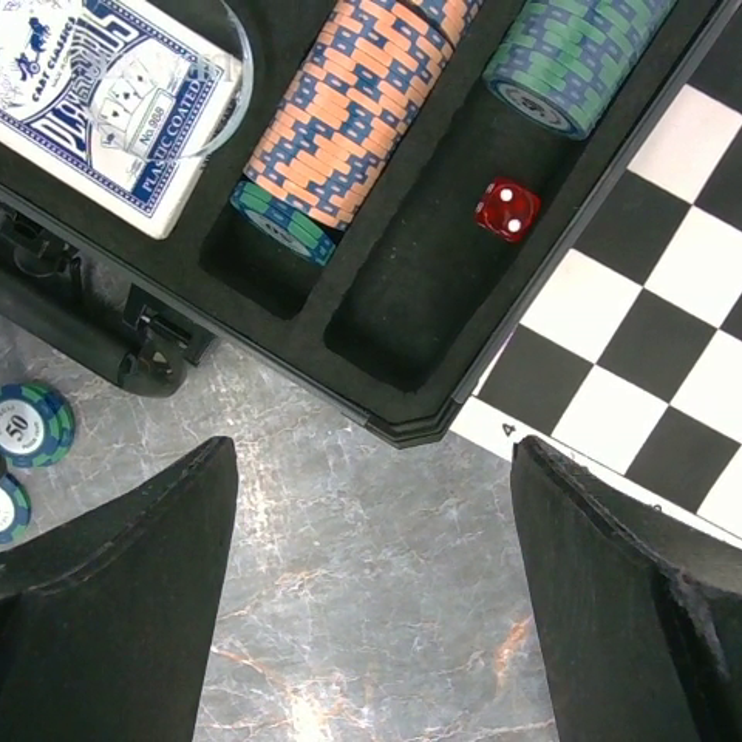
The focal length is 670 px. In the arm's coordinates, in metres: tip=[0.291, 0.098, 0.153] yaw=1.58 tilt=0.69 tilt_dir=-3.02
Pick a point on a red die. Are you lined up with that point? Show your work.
Red die: at (507, 204)
Where the gripper would land if lowered vertically: (402, 359)
Offset right in the image ≈ 0.037 m
Offset up in the image ≈ 0.058 m
Image right, in the arm's axes = (cos(yaw), sin(yaw)) = (cos(1.58), sin(1.58)) = (-0.009, 1.000)
Image up, in the arm's axes = (-sin(yaw), cos(yaw)) = (-1.000, -0.009)
Move = offset right × image right + offset up × image up = 0.037 × (-0.009, 1.000) + 0.058 × (-1.000, -0.009) = (-0.058, 0.036) m
Target = tip + move = (0.291, 0.098) + (-0.058, 0.036) = (0.233, 0.134) m
Distance to move = √((-0.058)² + 0.036²) = 0.068 m
Lined up (within 0.02 m)? 0.068 ≥ 0.02, so no
